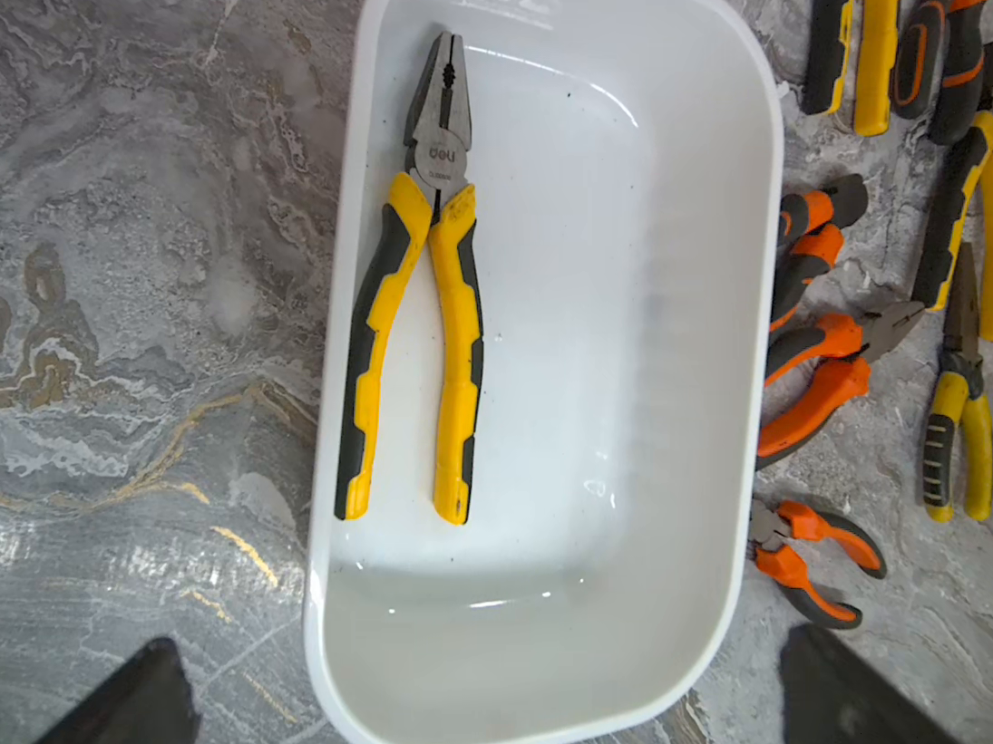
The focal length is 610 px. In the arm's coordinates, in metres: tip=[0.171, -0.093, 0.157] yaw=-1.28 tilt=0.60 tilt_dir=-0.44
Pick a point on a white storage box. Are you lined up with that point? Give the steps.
White storage box: at (752, 317)
Going straight down, the gripper lands at: (321, 440)
Error right in the image ≈ 0.146 m
Error up in the image ≈ 0.043 m
Image right, in the arm's axes = (cos(yaw), sin(yaw)) = (cos(-1.28), sin(-1.28)) = (0.287, -0.958)
Image up, in the arm's axes = (-sin(yaw), cos(yaw)) = (0.958, 0.287)
Move = error right × image right + error up × image up = 0.146 × (0.287, -0.958) + 0.043 × (0.958, 0.287) = (0.083, -0.128) m
New position = tip + move = (0.171, -0.093) + (0.083, -0.128) = (0.254, -0.221) m
Length of the move = √(0.083² + (-0.128)²) = 0.153 m
Lined up (within 0.02 m)? 0.153 ≥ 0.02, so no
